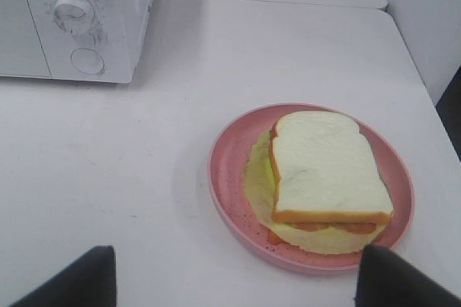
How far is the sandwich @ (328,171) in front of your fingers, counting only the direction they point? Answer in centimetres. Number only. 26.3
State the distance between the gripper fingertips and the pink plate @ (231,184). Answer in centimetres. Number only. 30.7
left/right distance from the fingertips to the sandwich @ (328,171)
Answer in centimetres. right by 9.0
